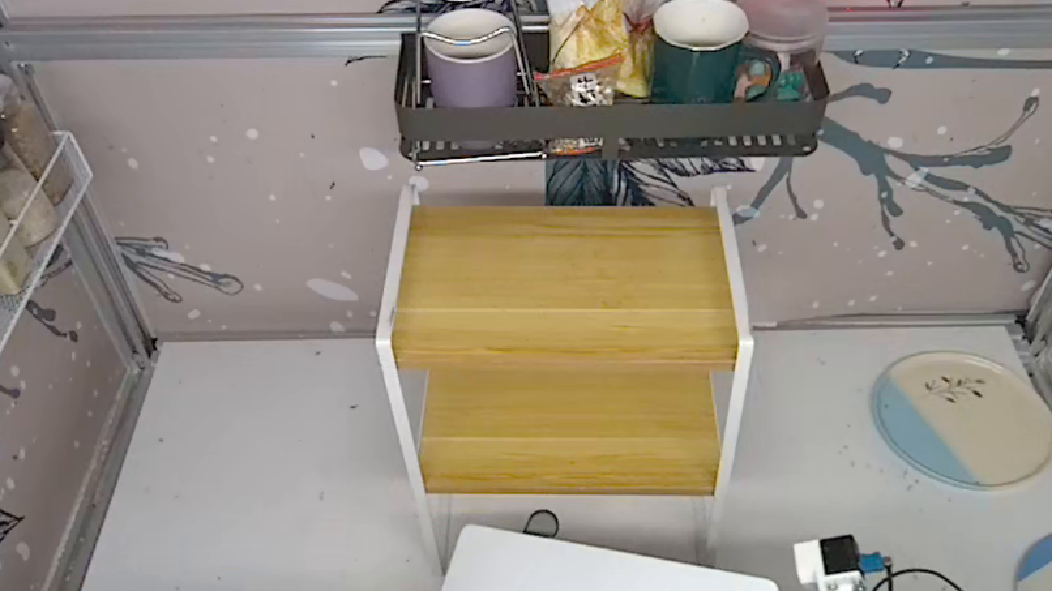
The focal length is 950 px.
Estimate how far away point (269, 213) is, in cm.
114.1
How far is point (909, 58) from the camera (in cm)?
102.5
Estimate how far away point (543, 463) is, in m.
0.903
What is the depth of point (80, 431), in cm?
119.1
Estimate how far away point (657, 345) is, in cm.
76.3
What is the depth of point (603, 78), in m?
0.862
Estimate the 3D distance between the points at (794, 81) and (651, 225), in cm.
20.2
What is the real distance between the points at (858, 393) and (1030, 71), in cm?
39.9
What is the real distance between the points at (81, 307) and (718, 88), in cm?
81.4
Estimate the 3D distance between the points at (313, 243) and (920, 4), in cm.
73.2
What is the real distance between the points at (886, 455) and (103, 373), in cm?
98.6
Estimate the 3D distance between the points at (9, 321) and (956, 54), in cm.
96.7
